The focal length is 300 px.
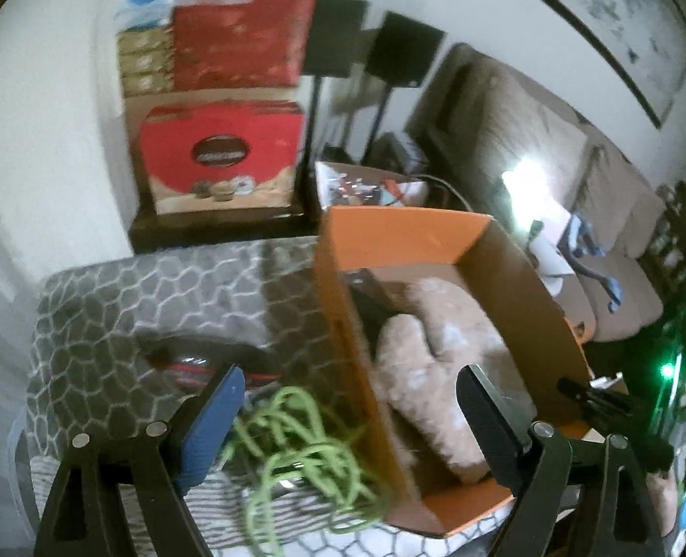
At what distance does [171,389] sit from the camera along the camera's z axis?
9.09 inches

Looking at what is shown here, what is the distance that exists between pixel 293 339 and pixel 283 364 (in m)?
0.030

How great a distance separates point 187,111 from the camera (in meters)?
0.448

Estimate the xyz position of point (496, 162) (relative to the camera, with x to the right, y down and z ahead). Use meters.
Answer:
(0.462, -0.357, 0.775)

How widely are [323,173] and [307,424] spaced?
0.610 m

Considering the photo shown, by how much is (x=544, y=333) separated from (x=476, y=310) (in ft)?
0.331

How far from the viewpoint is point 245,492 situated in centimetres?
19.2

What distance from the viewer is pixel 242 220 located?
0.638m

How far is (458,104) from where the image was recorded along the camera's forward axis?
83.9cm

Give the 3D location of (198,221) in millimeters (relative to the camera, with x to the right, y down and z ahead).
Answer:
(-323, -128, 605)

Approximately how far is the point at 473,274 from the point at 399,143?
2.347 feet

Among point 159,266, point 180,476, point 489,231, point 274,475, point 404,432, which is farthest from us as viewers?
point 489,231

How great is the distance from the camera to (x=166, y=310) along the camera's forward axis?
277 mm

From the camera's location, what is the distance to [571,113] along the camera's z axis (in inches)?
32.18

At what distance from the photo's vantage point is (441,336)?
0.273m

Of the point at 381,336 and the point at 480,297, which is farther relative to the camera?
the point at 480,297

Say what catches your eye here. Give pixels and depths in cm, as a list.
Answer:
- patterned blanket (110,305): 26.0 cm

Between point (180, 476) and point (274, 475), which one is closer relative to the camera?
point (180, 476)
